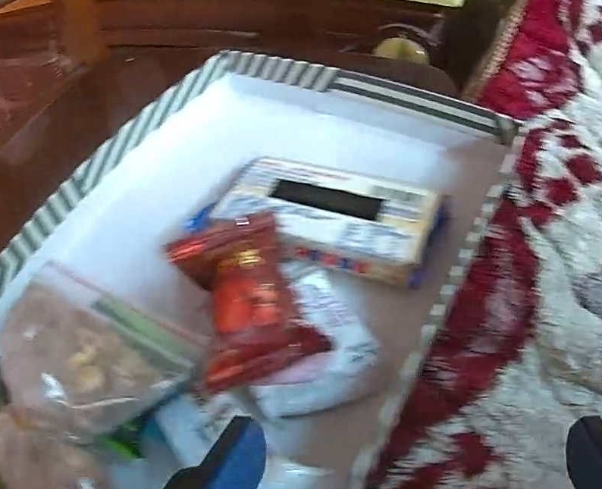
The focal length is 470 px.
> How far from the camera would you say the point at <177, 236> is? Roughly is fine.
approximately 26cm
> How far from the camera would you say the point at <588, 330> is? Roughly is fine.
approximately 19cm
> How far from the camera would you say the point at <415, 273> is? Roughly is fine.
approximately 20cm
